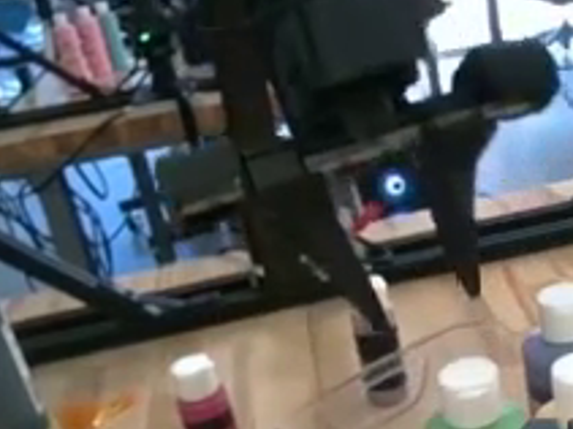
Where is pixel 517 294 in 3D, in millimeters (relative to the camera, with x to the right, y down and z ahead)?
(214, 73, 804)

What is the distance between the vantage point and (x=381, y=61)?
36.3 cm

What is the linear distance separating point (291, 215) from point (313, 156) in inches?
1.05

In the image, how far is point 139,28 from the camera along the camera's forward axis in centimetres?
198.1

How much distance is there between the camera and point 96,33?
2.20 meters

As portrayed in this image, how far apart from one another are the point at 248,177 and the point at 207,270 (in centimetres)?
58.7

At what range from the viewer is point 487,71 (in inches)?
15.48

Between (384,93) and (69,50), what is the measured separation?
181.4cm

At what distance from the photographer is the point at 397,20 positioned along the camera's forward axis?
0.36 meters

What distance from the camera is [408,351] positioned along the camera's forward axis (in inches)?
29.58

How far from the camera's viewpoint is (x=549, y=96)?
40.5 centimetres

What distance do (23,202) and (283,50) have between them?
1.58 meters

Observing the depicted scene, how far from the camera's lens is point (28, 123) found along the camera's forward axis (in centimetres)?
183.7

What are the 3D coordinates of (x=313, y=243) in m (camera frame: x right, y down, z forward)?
(0.013, 0.012, 0.389)

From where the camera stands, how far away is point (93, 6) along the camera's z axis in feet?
7.42

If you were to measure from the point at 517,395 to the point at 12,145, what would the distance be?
1.31 meters

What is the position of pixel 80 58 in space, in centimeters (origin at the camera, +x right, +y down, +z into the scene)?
(-42.3, -32.8, 211.3)
